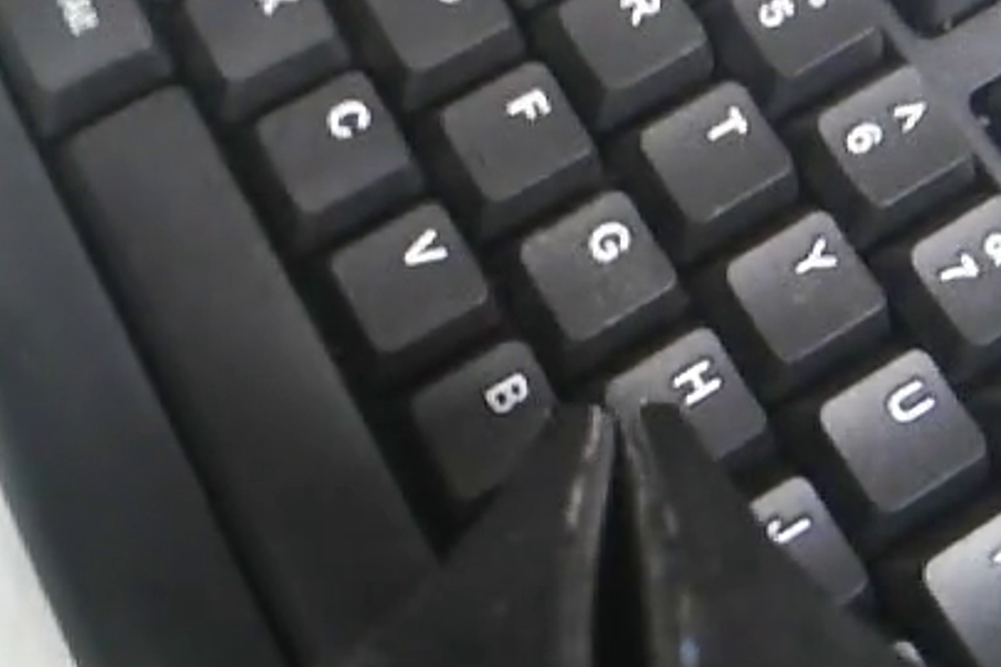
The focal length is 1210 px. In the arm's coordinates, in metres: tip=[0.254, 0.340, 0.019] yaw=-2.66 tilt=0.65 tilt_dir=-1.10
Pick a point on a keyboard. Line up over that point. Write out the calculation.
Keyboard: pixel (433, 55)
Where the gripper would land: (610, 561)
Error right in the picture ≈ -0.022 m
Error up in the picture ≈ 0.058 m
Picture right, in the arm's axes = (cos(yaw), sin(yaw)) = (cos(-2.66), sin(-2.66)) = (-0.886, -0.463)
Picture up, in the arm's axes = (-sin(yaw), cos(yaw)) = (0.463, -0.886)
Move = error right * picture right + error up * picture up = -0.022 * (-0.886, -0.463) + 0.058 * (0.463, -0.886) = (0.046, -0.041) m
New position = tip + move = (0.254, 0.340) + (0.046, -0.041) = (0.300, 0.299) m
Distance to move = sqrt(0.046^2 + (-0.041)^2) = 0.062 m
Already lined up (within 0.02 m)? 0.062 >= 0.02, so no
